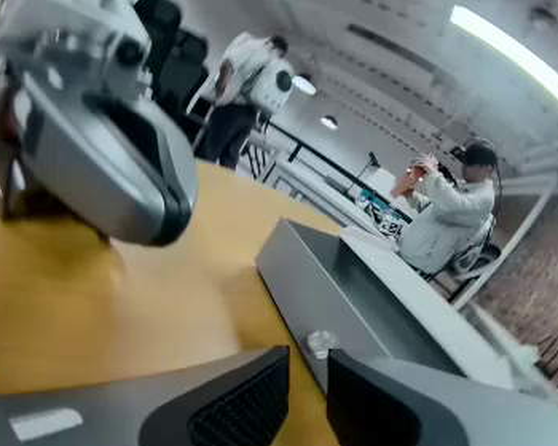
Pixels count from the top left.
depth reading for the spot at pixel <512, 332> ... 1.42 m
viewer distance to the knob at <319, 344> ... 0.17 m
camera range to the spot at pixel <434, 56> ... 2.51 m
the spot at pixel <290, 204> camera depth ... 0.68 m
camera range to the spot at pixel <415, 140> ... 4.03 m
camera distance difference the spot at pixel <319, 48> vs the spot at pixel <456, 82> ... 1.59 m
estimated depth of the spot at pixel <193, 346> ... 0.15 m
